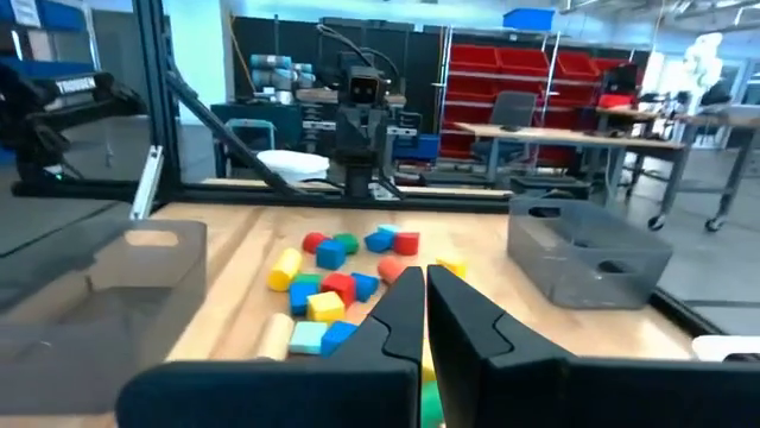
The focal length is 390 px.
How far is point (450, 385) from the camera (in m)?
0.073
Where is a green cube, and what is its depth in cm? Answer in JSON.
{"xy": [344, 238], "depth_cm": 56.5}
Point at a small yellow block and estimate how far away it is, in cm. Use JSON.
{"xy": [325, 308], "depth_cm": 37.9}
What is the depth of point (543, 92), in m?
3.747
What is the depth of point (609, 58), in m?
3.735
